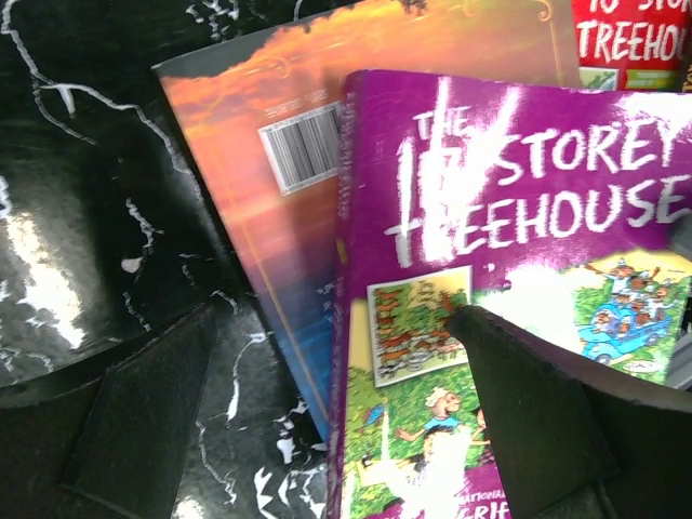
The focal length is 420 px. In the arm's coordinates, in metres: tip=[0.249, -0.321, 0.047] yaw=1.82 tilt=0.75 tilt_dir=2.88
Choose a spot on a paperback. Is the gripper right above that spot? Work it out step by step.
Paperback: at (522, 200)
Going straight down, the gripper lands at: (342, 318)
Error right in the picture ~ 0.054 m
Error up in the picture ~ 0.042 m
Picture right, in the arm's axes = (cos(yaw), sin(yaw)) = (cos(1.82), sin(1.82)) = (-0.247, 0.969)
Picture up, in the arm's axes = (-sin(yaw), cos(yaw)) = (-0.969, -0.247)
Move = error right * picture right + error up * picture up = 0.054 * (-0.247, 0.969) + 0.042 * (-0.969, -0.247) = (-0.054, 0.042) m
Goal = tip + move = (0.249, -0.321) + (-0.054, 0.042) = (0.195, -0.279) m
Length of the move = sqrt((-0.054)**2 + 0.042**2) = 0.068 m
Lined up (within 0.02 m)? 0.068 >= 0.02, so no
